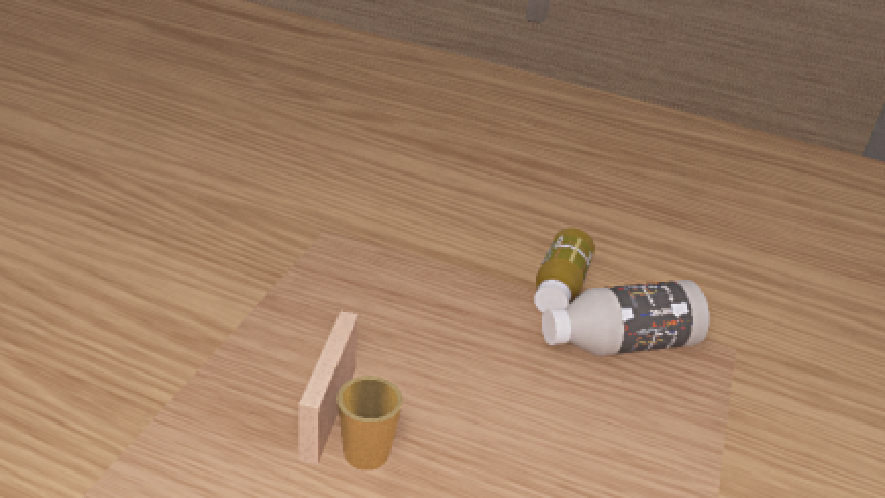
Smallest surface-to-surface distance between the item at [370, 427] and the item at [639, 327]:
165 mm
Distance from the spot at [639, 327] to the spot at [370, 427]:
258 mm
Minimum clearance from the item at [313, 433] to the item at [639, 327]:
165 mm
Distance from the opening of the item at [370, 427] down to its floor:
53 mm
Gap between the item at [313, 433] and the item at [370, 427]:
8 mm
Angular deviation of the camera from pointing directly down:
55 degrees
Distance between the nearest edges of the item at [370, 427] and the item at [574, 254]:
204 mm
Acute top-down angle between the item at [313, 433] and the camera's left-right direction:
80 degrees
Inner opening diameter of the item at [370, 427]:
39 mm
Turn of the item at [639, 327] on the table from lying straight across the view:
15 degrees
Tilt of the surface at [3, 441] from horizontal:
0 degrees
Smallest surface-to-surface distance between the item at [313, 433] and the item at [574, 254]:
178 mm
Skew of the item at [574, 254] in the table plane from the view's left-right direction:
71 degrees
